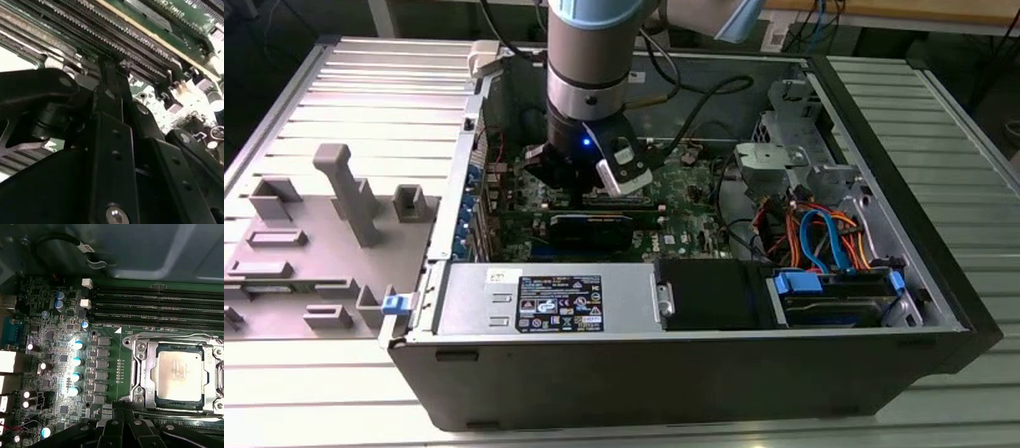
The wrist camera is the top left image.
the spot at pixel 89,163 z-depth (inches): 3.1
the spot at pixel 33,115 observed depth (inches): 4.1
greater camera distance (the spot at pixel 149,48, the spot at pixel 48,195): spot at pixel 149,48
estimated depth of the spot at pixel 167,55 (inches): 5.9
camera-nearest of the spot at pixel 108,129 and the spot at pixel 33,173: spot at pixel 33,173
